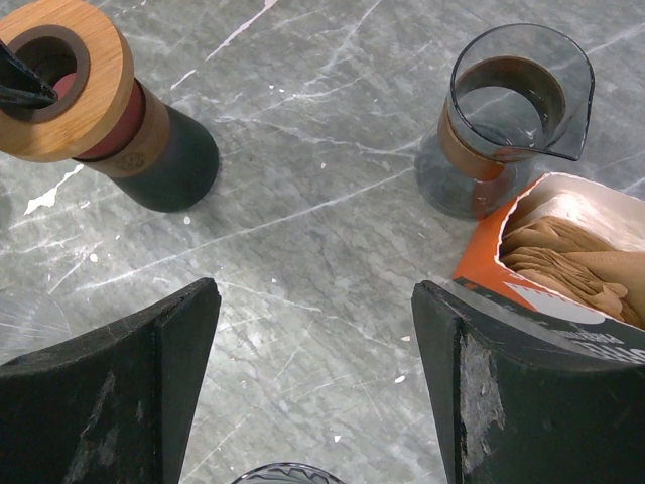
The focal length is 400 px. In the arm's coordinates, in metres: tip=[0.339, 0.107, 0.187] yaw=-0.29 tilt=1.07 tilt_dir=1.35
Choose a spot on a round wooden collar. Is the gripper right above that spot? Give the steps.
Round wooden collar: pixel (58, 133)
Where the gripper would land: (355, 299)
Gap right in the picture ≈ -0.154 m
Gap up in the picture ≈ 0.085 m
Picture right, in the arm's axes = (cos(yaw), sin(yaw)) = (cos(-0.29), sin(-0.29)) = (0.958, -0.286)
Picture up, in the arm's axes = (-sin(yaw), cos(yaw)) = (0.286, 0.958)
Move = gap right × picture right + gap up × picture up = -0.154 × (0.958, -0.286) + 0.085 × (0.286, 0.958) = (-0.123, 0.125) m
New position = tip + move = (0.339, 0.107) + (-0.123, 0.125) = (0.216, 0.232) m
Distance to move = √((-0.123)² + 0.125²) = 0.175 m
Lined up (within 0.02 m)? 0.175 ≥ 0.02, so no
